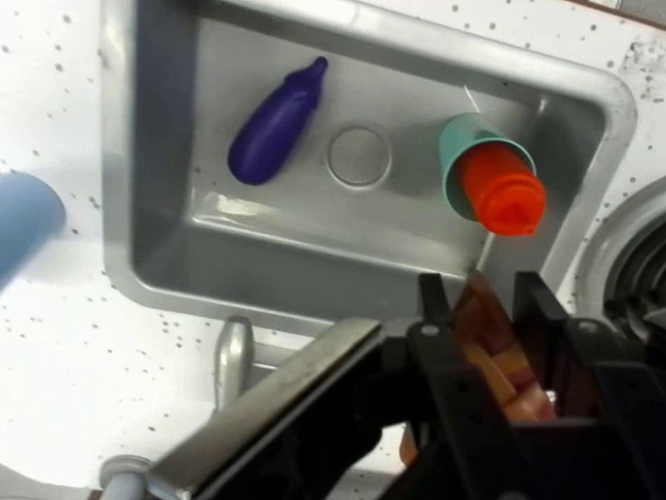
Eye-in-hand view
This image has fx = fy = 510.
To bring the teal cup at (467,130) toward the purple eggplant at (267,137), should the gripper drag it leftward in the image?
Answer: Yes.
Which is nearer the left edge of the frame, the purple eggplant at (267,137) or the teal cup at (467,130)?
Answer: The purple eggplant.
